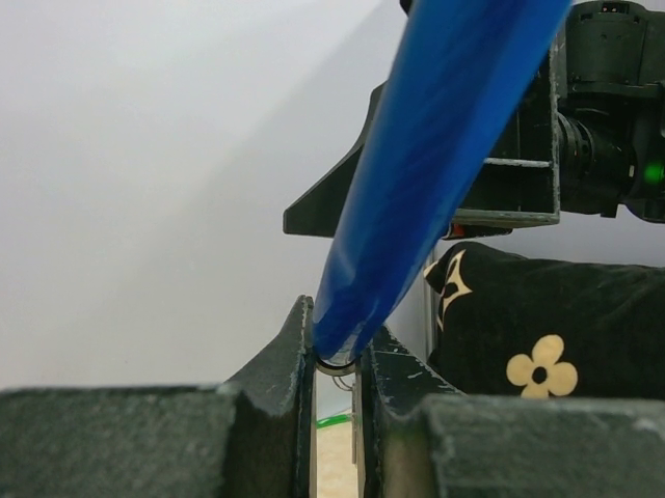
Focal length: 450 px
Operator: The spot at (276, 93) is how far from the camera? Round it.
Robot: 0.79 m
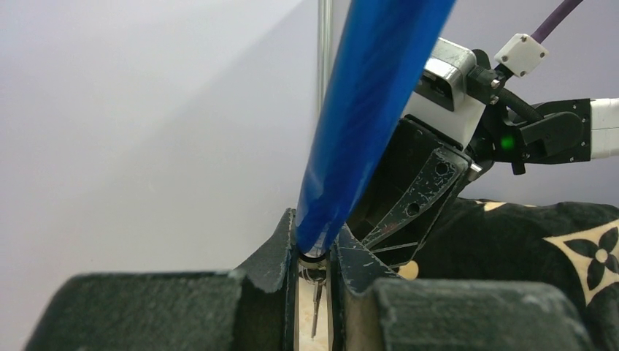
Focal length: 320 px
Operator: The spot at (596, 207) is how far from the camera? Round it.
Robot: 0.58 m
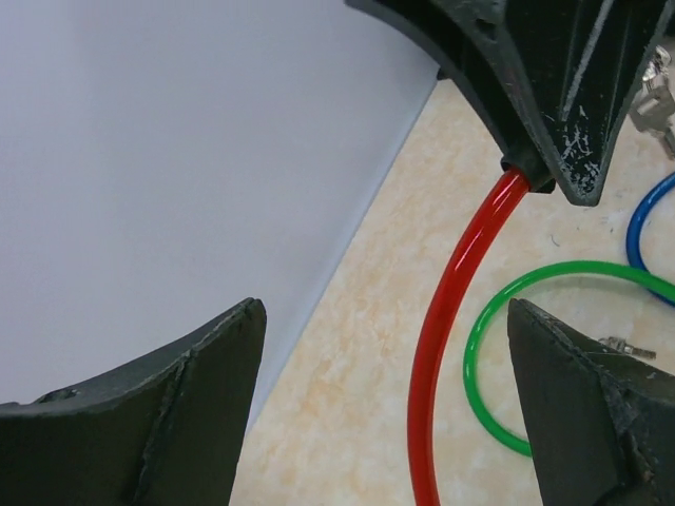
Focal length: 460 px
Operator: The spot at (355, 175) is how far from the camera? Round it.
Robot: 0.78 m
